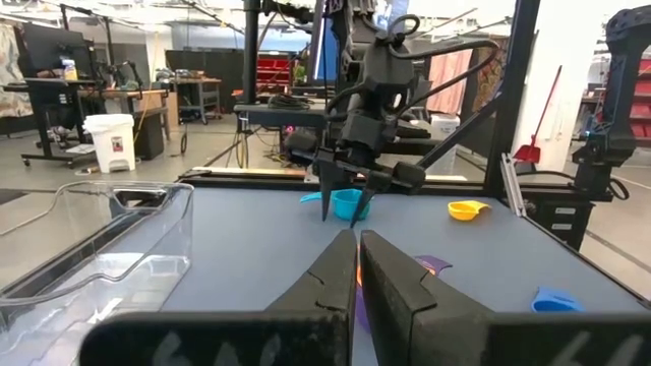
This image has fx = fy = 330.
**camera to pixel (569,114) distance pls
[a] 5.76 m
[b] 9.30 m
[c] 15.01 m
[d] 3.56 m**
d

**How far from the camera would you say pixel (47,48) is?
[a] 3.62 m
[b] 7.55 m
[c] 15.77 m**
a

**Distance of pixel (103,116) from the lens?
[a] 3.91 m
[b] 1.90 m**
a

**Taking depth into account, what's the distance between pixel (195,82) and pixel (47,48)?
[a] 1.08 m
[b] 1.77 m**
b

